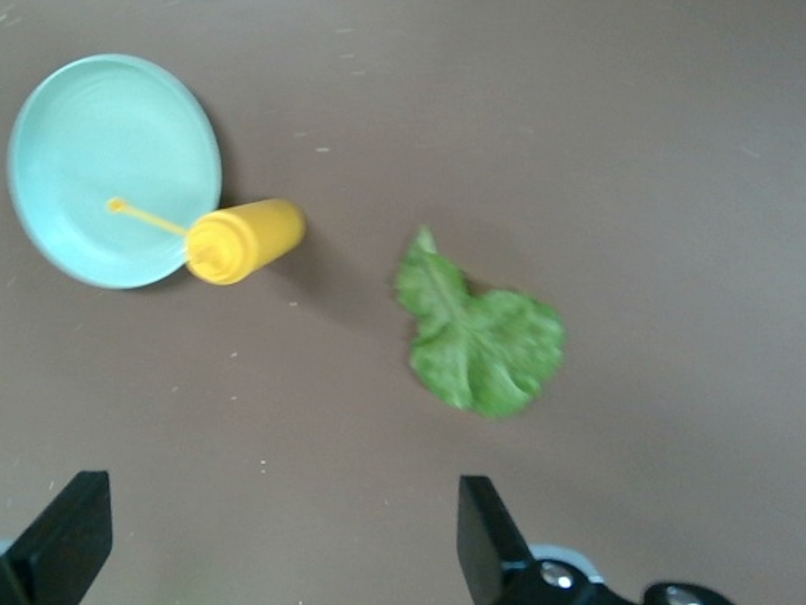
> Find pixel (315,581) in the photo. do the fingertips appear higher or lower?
higher
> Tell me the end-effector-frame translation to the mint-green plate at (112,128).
left 178 mm; up 145 mm; forward 383 mm
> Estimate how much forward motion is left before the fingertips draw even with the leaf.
323 mm
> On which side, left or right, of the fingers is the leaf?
right
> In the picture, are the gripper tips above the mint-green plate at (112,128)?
no
